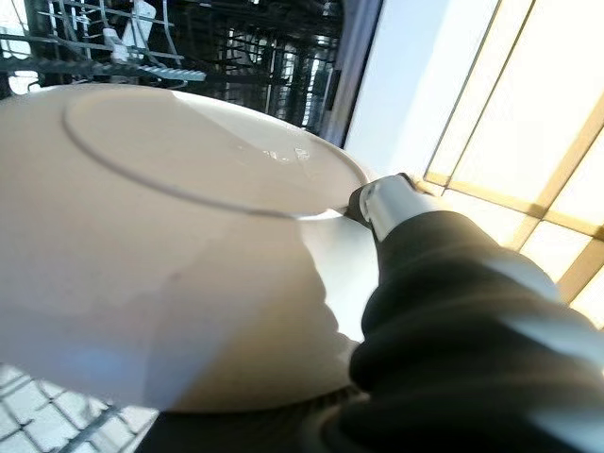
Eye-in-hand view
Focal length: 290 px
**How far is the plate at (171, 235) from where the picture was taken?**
Approximately 8.4 cm.

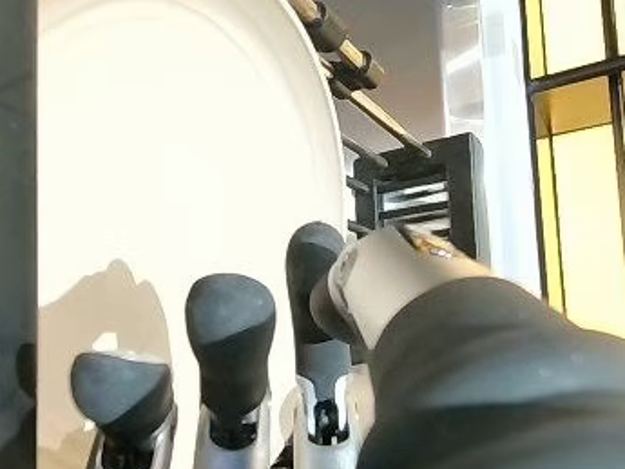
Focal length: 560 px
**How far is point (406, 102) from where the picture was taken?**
Approximately 42.9 cm.

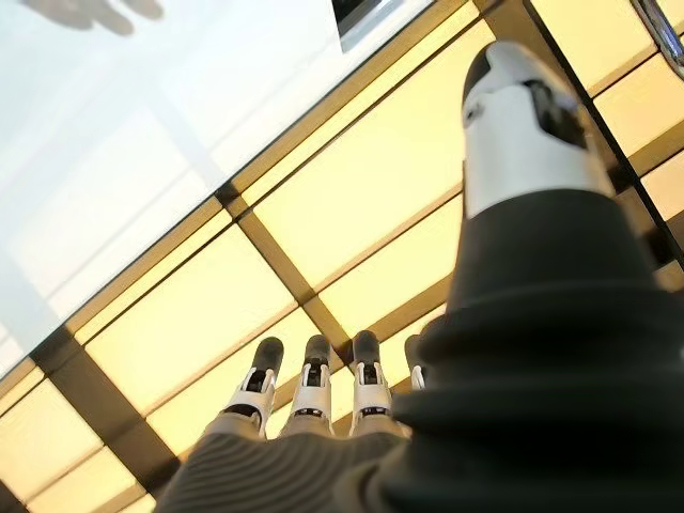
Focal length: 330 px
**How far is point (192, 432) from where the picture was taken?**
Approximately 77.8 cm.

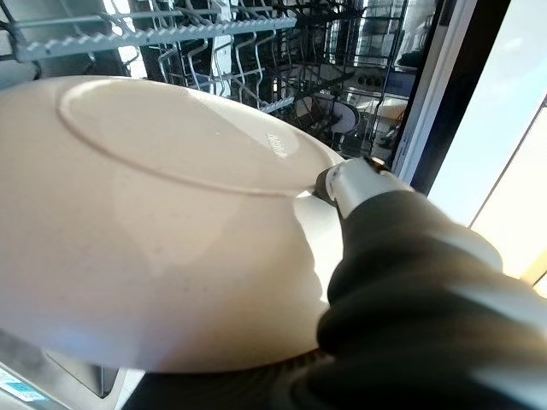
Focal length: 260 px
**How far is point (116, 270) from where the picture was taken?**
Approximately 7.2 cm.

